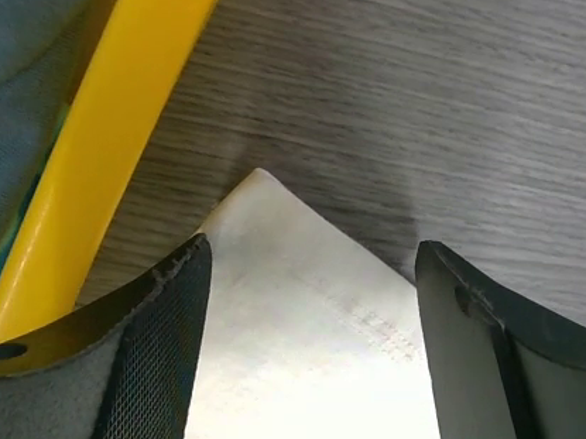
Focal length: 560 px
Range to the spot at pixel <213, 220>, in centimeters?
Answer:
15.4 cm
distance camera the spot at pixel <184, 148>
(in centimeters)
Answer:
14.9 cm
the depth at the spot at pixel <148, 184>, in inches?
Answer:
6.0 in
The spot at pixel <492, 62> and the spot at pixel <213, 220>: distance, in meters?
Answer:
0.087 m
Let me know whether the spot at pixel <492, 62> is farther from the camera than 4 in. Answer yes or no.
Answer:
Yes
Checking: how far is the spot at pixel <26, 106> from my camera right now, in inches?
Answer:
4.9 in
